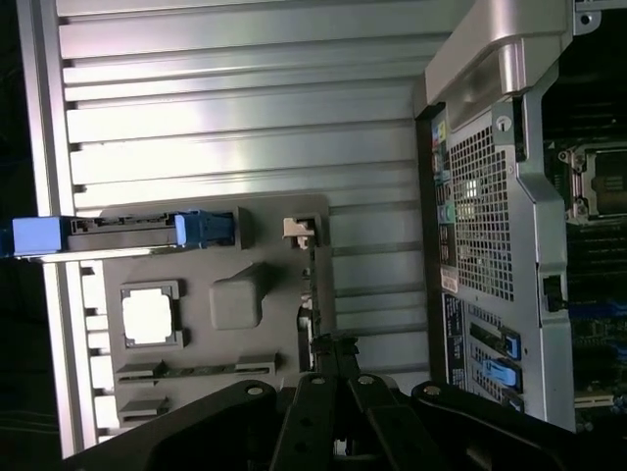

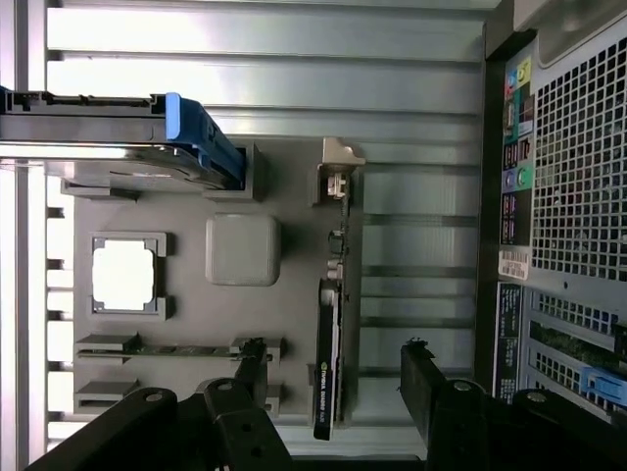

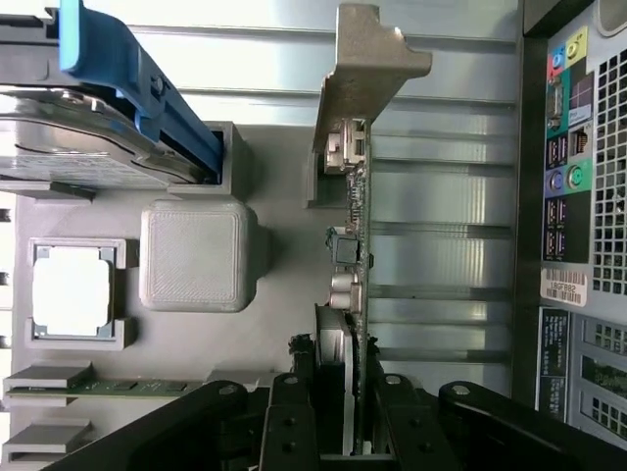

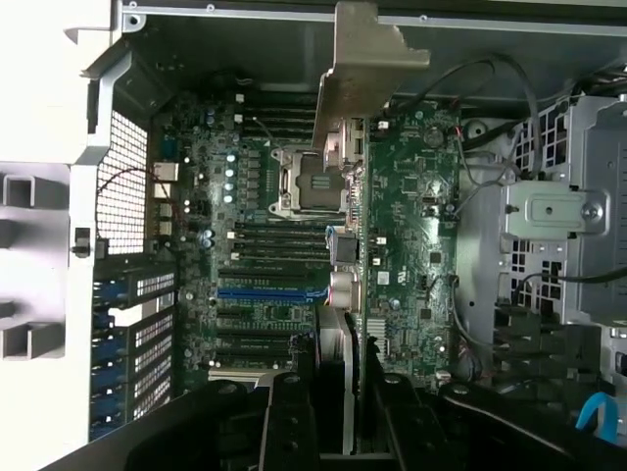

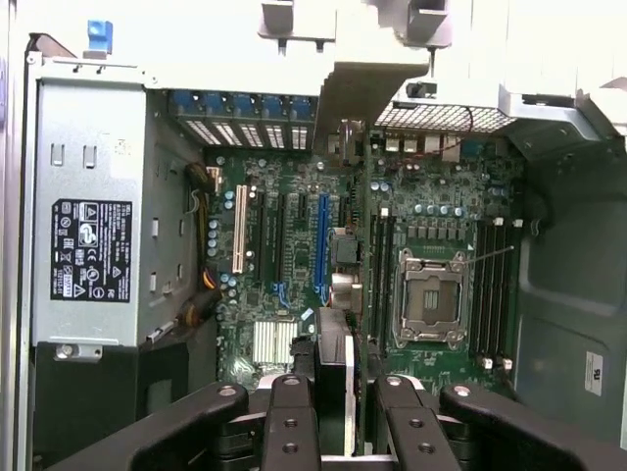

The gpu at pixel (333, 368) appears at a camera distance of 11.8 cm.
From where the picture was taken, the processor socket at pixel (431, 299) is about 39.5 cm away.
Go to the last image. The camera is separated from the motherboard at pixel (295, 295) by 39.0 cm.
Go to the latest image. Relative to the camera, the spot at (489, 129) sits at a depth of 34.5 cm.
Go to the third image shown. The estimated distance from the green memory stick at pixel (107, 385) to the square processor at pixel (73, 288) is 5.9 cm.
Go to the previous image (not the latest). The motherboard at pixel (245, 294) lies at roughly 39.2 cm from the camera.
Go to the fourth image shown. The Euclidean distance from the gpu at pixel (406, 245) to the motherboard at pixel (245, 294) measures 17.1 cm.
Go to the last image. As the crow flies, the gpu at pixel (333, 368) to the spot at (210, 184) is 24.5 cm.
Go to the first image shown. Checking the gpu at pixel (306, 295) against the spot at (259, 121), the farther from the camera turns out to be the spot at (259, 121).
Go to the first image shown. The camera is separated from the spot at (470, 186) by 28.1 cm.
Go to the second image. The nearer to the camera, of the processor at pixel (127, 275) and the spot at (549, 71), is the spot at (549, 71).
